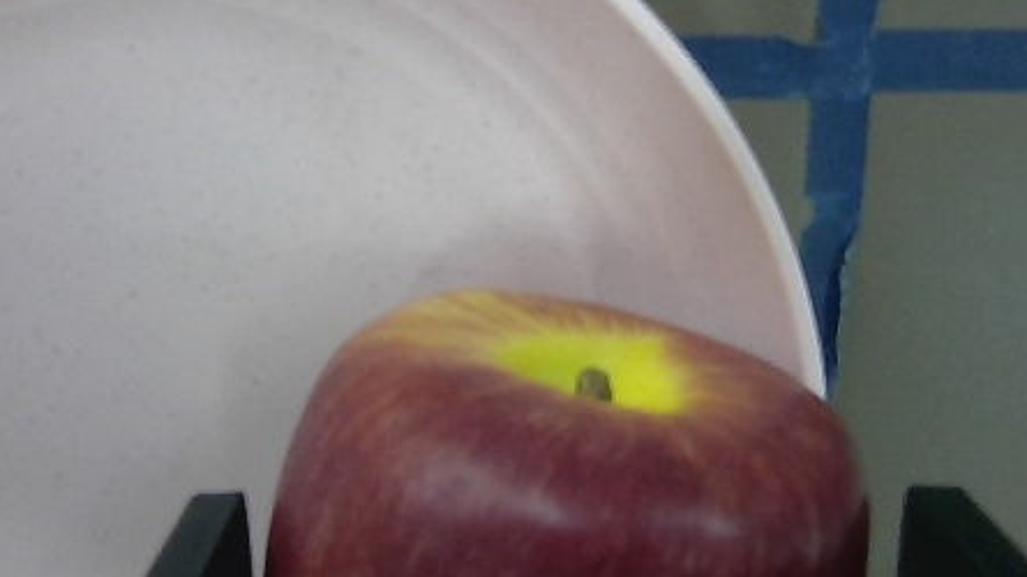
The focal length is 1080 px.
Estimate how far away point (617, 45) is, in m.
0.140
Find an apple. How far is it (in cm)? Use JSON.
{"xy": [564, 552], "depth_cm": 10.5}
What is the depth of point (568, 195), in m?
0.161
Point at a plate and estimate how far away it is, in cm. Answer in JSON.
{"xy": [148, 75], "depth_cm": 15.7}
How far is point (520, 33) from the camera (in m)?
0.147
